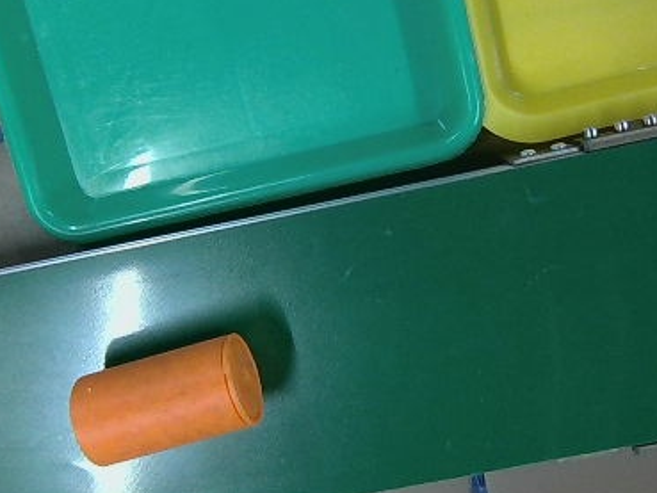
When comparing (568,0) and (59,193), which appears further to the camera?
(59,193)

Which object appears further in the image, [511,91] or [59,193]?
[59,193]

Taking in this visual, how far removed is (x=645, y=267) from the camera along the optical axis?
1.277 feet

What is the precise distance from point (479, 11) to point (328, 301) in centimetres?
17.0

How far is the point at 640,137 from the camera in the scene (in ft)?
1.24

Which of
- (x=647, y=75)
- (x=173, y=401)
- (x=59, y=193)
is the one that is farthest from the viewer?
(x=59, y=193)

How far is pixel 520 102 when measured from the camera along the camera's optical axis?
17.07 inches

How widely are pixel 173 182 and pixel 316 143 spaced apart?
0.08m

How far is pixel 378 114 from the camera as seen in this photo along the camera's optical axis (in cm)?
45.0

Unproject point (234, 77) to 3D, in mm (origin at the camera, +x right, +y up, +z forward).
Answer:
(-51, 93, 457)

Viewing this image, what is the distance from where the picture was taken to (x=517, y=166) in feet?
1.28

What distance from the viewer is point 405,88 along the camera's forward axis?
0.45m

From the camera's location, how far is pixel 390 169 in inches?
16.99

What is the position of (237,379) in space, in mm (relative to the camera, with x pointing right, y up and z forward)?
(-43, -64, 396)

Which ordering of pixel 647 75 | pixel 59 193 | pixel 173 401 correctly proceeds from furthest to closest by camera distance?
1. pixel 59 193
2. pixel 647 75
3. pixel 173 401

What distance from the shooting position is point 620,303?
0.39 meters

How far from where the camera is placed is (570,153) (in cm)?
38.5

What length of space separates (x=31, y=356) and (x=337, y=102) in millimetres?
208

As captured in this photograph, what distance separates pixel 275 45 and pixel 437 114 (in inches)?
3.77

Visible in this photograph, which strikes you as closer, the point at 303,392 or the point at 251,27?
the point at 303,392

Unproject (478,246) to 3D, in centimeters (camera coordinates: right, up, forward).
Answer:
(7.3, 0.0, 39.6)

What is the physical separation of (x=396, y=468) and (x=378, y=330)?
0.242ft

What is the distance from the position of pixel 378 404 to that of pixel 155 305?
123 mm
